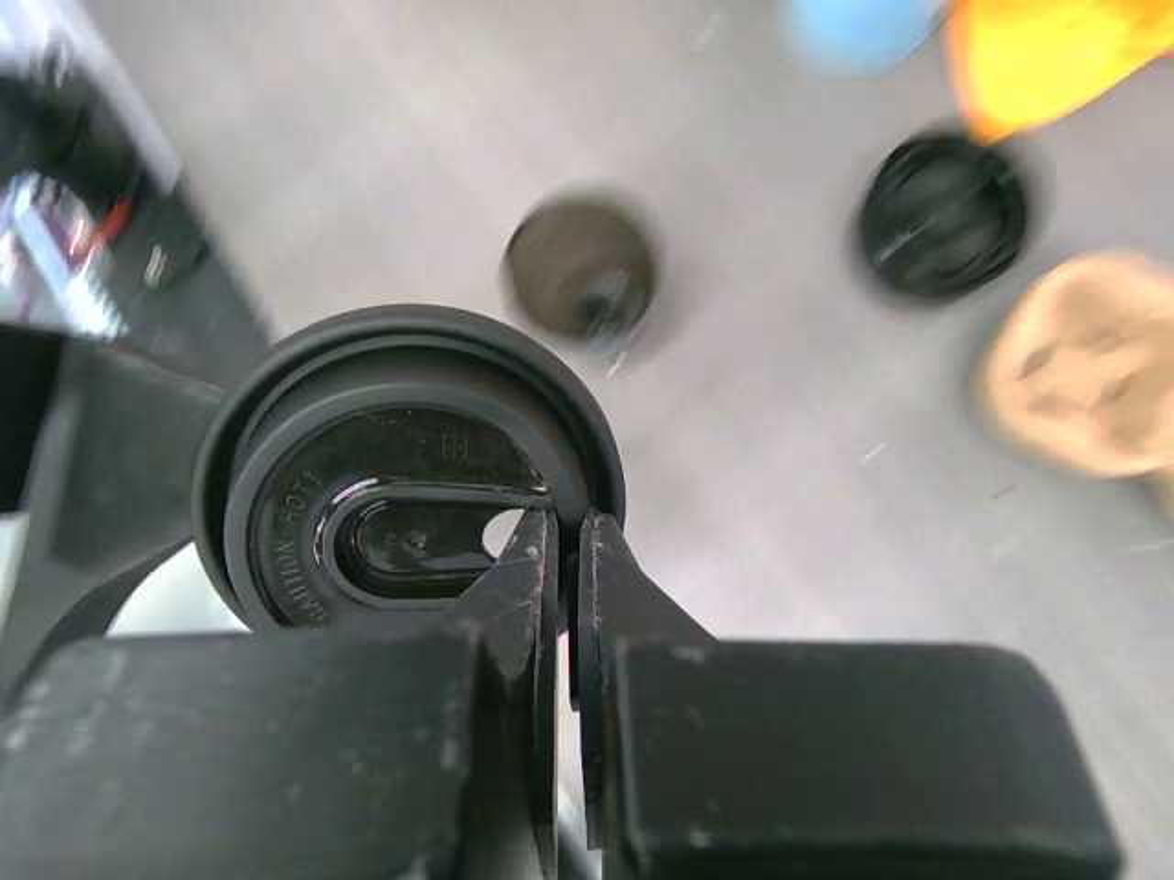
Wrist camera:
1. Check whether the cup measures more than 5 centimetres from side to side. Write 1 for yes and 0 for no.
1
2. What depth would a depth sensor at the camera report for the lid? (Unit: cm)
Looks like 14.1 centimetres.
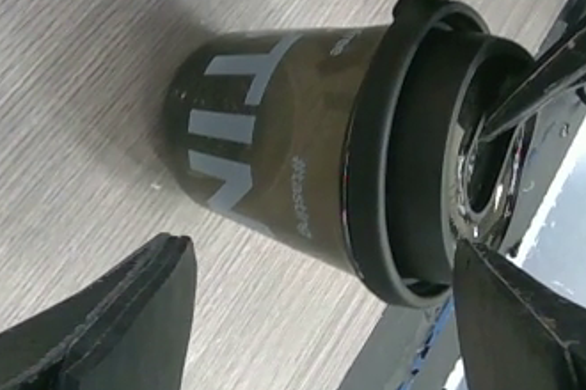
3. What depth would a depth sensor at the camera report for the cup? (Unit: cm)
Looks like 19.2 centimetres.
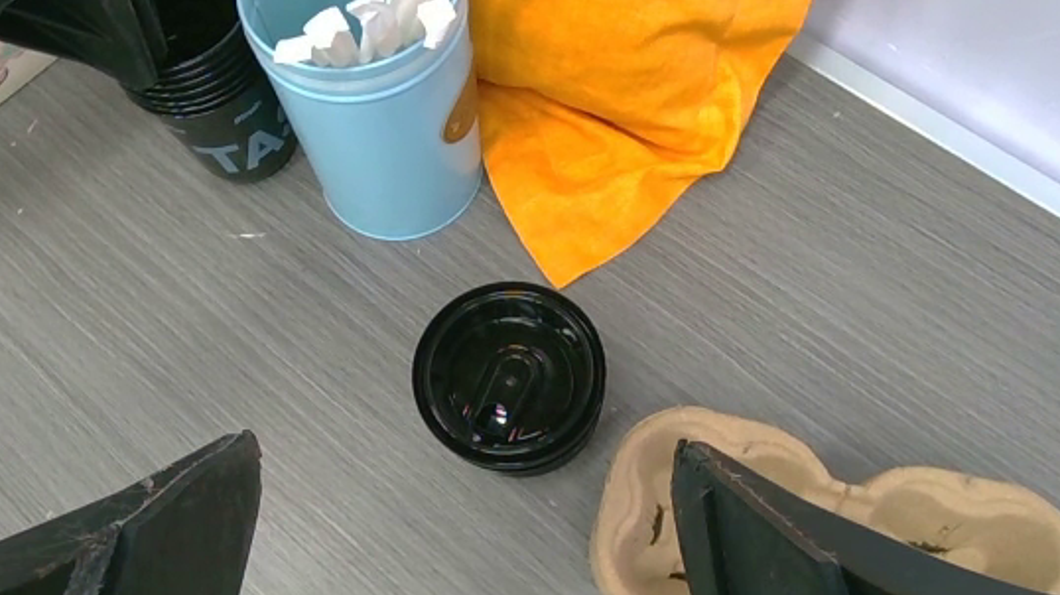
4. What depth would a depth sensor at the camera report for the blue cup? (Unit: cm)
Looks like 36.7 centimetres.
